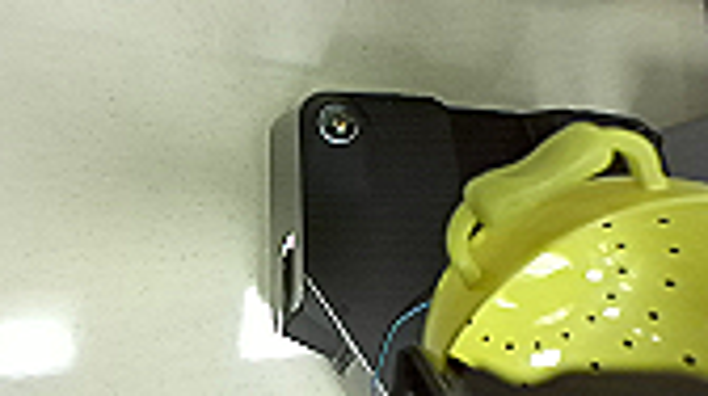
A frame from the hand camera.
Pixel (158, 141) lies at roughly 726 mm from the camera.
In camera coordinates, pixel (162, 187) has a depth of 710 mm.
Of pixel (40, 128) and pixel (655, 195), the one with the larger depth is pixel (40, 128).
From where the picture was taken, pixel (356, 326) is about 458 mm away.
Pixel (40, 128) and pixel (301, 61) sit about 503 mm from each other.
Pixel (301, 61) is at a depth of 833 mm.
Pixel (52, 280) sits 647 mm from the camera.
